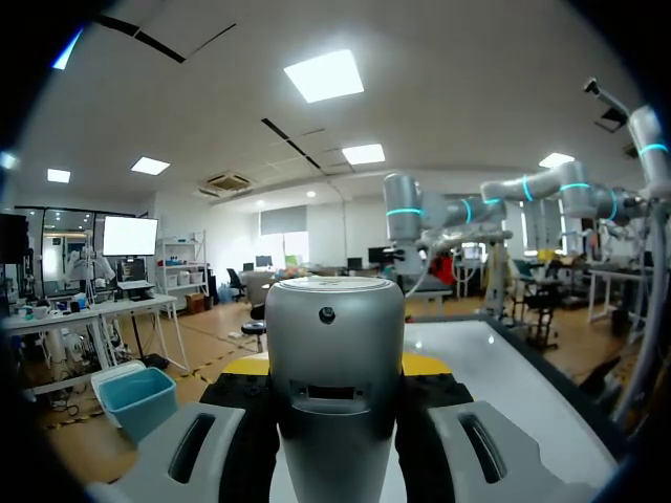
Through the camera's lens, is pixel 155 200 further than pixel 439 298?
Yes

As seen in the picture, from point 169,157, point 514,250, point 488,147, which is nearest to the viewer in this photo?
point 169,157

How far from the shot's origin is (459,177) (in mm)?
3770

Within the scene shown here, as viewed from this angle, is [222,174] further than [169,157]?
Yes

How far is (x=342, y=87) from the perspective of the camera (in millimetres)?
1618

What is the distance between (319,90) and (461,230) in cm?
177.4

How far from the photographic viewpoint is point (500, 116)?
5.732 feet

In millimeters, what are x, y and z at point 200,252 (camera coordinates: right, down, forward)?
(-3273, -171, 4468)

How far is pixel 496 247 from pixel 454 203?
188.6 cm

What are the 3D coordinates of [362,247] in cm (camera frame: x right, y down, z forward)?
(48.9, -26.0, 501.5)

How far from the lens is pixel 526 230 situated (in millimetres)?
3840

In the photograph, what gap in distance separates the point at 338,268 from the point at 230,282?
2778 mm

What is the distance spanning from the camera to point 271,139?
257.7 centimetres

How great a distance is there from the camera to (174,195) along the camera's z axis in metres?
3.781

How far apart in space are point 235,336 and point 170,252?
2714 mm

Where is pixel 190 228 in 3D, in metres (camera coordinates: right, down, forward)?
(-3.443, -0.697, 4.219)

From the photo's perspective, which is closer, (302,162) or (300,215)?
(302,162)

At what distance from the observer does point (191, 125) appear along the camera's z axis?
1.796 meters

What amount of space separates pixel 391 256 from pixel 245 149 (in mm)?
3027

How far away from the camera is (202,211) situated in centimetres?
454.6

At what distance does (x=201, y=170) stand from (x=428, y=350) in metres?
4.046

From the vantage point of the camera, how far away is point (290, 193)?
15.304ft

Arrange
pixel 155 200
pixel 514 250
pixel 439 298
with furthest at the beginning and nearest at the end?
pixel 514 250 > pixel 155 200 > pixel 439 298
